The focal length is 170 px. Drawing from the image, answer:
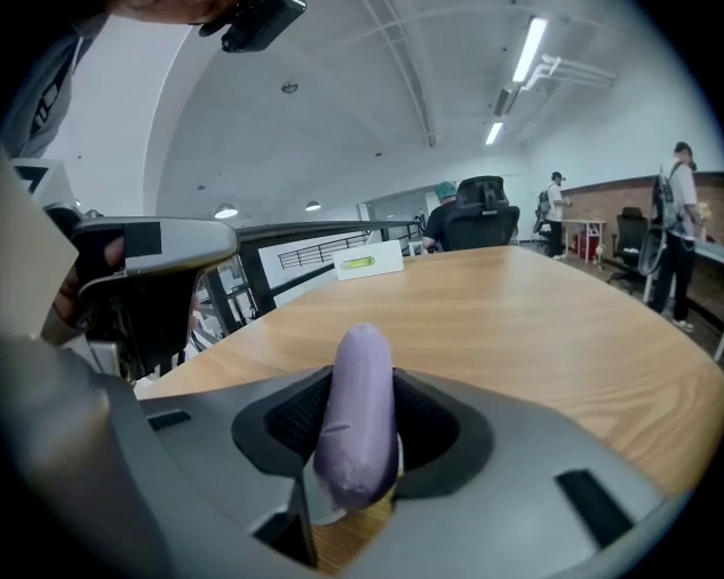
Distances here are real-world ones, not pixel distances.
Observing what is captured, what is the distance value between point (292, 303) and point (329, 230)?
1.772 feet

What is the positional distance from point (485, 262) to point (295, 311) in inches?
21.68

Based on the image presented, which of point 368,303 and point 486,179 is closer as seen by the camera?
point 368,303

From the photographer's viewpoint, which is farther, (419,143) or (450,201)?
(419,143)

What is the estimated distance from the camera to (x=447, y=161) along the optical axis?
4138 millimetres

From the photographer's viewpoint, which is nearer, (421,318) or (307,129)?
(421,318)

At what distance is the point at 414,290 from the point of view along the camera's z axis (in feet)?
1.221

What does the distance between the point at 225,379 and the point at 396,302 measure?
30.5 cm

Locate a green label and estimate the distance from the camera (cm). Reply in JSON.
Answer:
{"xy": [368, 261], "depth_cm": 58.8}

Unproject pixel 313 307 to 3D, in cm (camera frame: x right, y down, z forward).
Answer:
(-11.5, 4.3, 40.4)

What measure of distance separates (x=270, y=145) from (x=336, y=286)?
4.549 m

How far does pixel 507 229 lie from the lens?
82.4cm

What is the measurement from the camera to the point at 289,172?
176.92 inches

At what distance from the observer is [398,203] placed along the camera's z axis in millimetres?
5527

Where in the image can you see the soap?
(356,422)

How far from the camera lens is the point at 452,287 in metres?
0.334

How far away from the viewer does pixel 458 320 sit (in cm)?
21.8

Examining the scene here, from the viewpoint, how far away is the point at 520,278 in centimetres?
28.8

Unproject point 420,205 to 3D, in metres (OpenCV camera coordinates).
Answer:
(1.961, -2.824, 5.318)
